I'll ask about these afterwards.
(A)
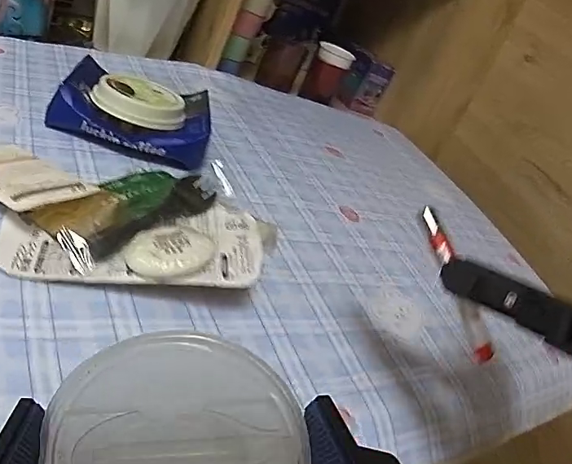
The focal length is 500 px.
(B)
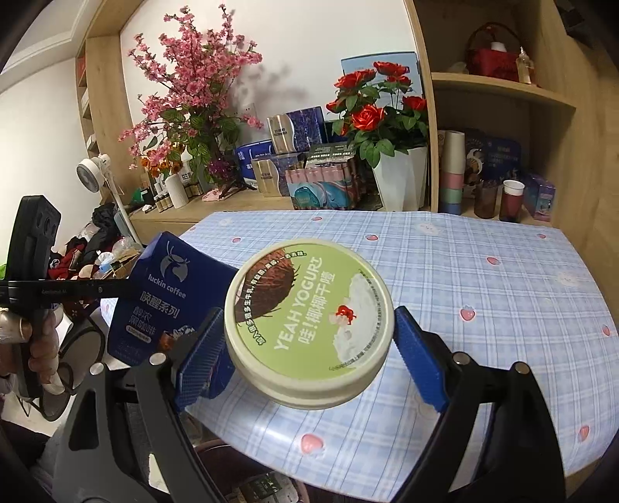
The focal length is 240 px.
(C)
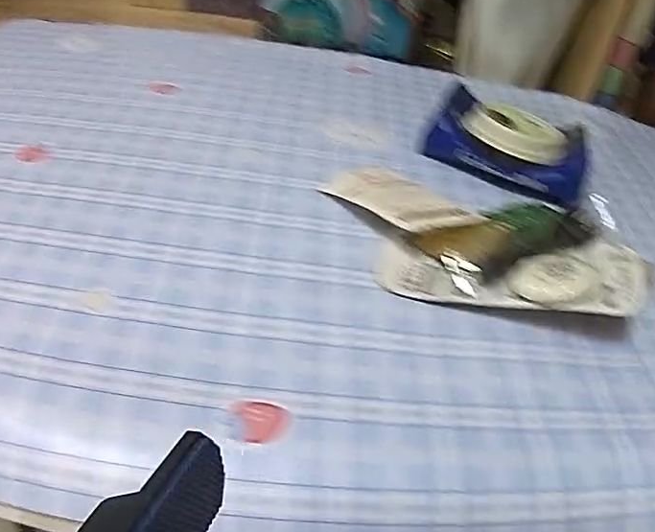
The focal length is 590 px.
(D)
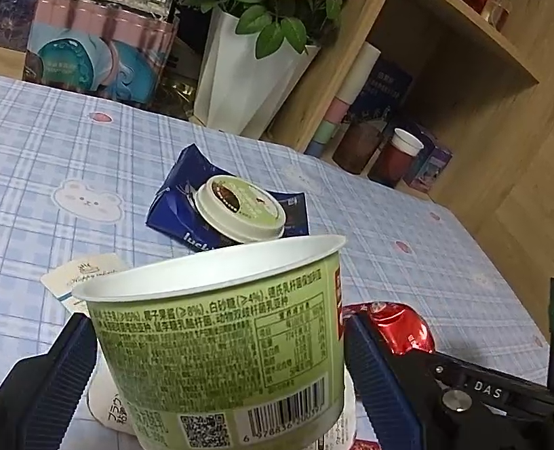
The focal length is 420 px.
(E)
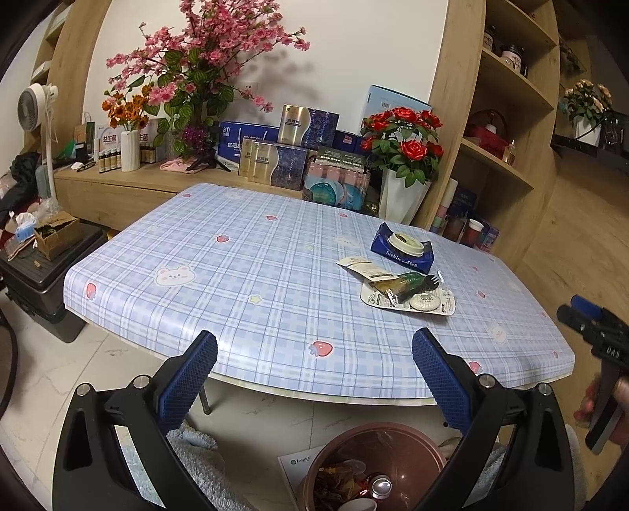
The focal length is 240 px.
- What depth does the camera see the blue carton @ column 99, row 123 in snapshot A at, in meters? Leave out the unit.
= 0.403
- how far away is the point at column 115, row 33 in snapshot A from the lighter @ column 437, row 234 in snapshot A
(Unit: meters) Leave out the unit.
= 0.592
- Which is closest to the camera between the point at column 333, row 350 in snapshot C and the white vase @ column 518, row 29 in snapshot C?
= point at column 333, row 350 in snapshot C
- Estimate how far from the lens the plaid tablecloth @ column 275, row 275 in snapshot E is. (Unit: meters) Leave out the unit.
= 0.397
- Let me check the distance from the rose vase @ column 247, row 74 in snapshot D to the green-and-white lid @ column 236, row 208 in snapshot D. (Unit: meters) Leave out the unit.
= 0.295
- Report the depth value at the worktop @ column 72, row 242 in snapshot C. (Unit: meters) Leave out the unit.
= 0.348
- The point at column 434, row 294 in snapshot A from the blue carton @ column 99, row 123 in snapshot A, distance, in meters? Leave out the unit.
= 0.354
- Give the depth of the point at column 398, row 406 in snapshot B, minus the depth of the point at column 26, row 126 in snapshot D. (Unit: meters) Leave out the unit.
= -0.178
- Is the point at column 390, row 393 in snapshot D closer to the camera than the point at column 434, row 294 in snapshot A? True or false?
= true
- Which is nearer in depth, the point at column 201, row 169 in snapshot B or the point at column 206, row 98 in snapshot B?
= point at column 206, row 98 in snapshot B
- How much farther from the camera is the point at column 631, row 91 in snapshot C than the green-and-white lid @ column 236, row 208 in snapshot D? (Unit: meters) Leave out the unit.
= 0.430
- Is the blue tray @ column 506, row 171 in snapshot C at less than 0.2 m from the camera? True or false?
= false
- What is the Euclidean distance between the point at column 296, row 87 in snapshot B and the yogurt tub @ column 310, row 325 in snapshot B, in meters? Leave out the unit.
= 1.057
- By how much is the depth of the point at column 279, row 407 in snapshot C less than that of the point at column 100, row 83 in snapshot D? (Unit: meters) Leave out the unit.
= 0.237
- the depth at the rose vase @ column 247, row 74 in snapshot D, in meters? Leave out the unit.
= 0.582
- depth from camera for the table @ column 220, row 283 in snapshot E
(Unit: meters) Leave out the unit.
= 0.349
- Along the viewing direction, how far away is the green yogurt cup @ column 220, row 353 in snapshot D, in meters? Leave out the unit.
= 0.091
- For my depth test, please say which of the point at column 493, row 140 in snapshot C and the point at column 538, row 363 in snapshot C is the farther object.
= point at column 493, row 140 in snapshot C
